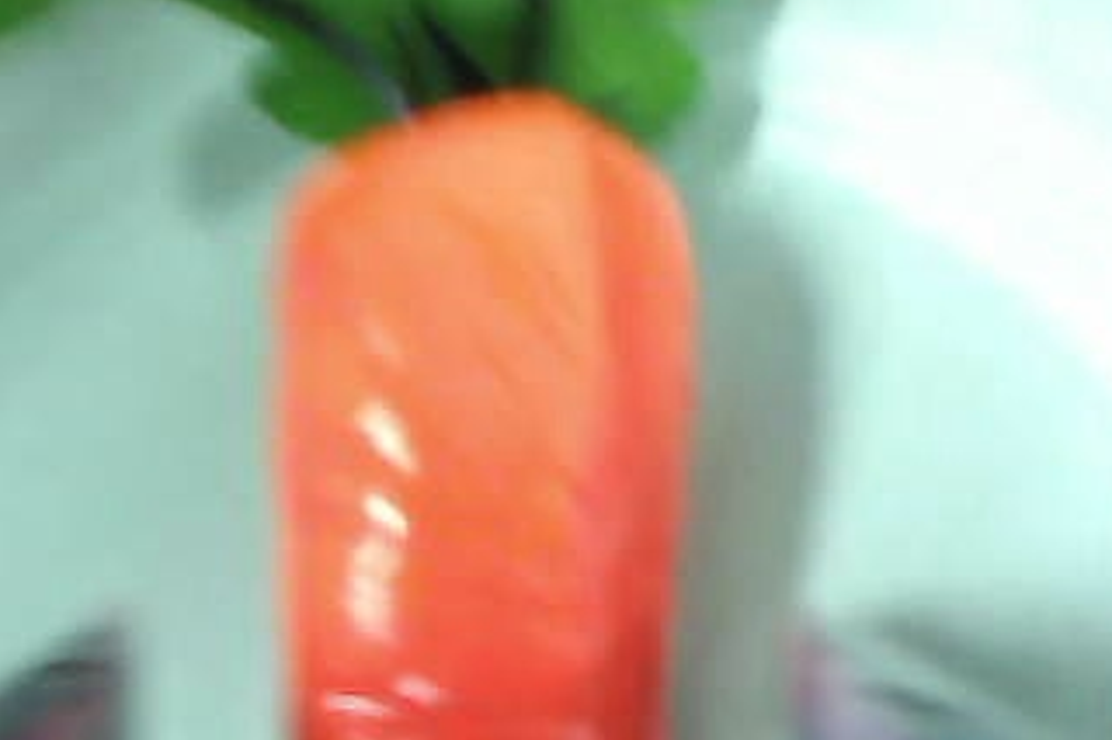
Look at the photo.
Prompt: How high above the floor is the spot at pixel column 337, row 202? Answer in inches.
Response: 1.5 in

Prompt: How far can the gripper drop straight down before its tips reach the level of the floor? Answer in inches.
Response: 0.9 in

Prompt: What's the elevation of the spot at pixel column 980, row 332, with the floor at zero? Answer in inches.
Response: 0.0 in

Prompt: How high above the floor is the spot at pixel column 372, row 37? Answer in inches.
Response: 1.6 in

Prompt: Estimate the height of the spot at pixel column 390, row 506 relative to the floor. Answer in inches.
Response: 1.5 in

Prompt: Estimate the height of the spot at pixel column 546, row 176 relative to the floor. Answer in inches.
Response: 1.7 in

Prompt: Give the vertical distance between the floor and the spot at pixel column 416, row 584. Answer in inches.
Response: 1.5 in

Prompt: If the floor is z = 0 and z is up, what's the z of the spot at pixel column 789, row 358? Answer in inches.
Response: 0.0 in

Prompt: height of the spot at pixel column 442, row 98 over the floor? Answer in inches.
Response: 1.4 in

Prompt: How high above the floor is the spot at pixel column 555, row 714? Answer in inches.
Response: 1.3 in

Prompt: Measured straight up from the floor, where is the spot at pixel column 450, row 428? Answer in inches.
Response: 1.6 in

